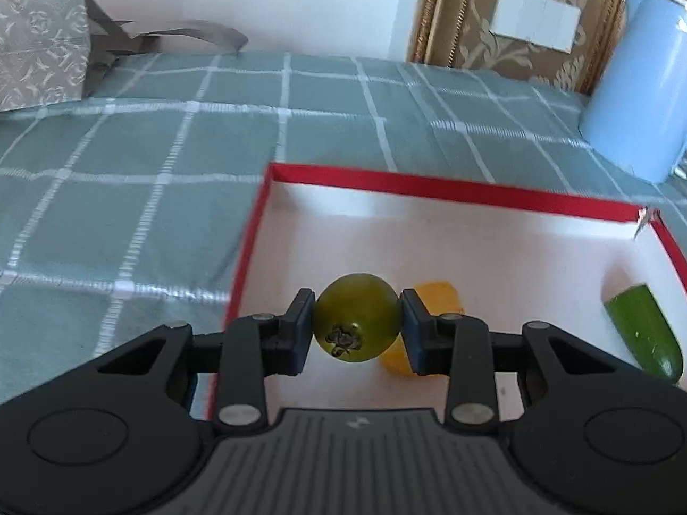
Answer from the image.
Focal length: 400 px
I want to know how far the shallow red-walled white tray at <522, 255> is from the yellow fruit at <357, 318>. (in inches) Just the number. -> 7
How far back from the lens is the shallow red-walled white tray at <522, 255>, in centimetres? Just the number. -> 26
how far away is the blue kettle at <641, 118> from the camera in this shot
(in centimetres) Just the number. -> 38
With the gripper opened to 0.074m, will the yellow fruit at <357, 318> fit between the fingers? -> yes
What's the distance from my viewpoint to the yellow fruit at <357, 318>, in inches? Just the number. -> 5
